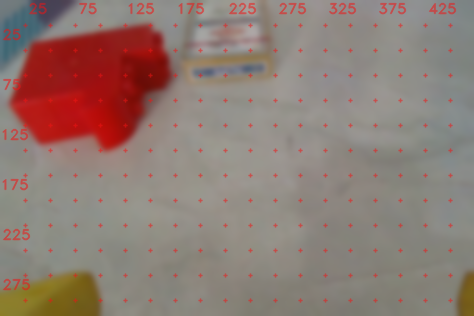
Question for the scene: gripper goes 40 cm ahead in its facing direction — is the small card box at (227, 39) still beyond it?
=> Nope.
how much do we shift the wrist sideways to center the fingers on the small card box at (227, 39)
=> Maybe 3.3 cm left.
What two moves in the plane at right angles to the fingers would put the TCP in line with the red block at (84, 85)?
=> 10.6 cm left and 2.2 cm up in the end effector's frame.
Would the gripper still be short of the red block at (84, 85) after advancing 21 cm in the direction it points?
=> Nope.
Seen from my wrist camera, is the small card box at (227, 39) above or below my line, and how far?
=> 3.8 cm up in the wrist view.
